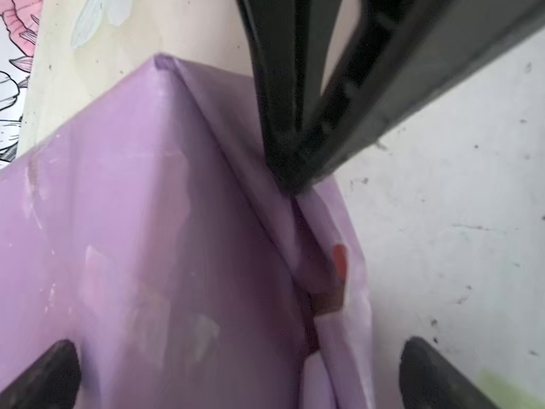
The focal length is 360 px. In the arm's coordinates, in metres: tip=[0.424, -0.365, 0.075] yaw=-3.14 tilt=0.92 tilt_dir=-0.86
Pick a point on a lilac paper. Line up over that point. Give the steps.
Lilac paper: pixel (122, 201)
Where the gripper would land: (330, 324)
Error right in the picture: about -0.014 m
Error up in the picture: about 0.039 m
Picture right, in the arm's axes = (cos(yaw), sin(yaw)) = (cos(-3.14), sin(-3.14)) = (-1.000, -0.002)
Picture up, in the arm's axes = (-sin(yaw), cos(yaw)) = (0.002, -1.000)
Move = error right * picture right + error up * picture up = -0.014 * (-1.000, -0.002) + 0.039 * (0.002, -1.000) = (0.014, -0.039) m
Goal = tip + move = (0.424, -0.365) + (0.014, -0.039) = (0.438, -0.404) m
Length of the move = sqrt(0.014^2 + (-0.039)^2) = 0.041 m
Lined up before moving (within 0.02 m)? 0.041 >= 0.02, so no
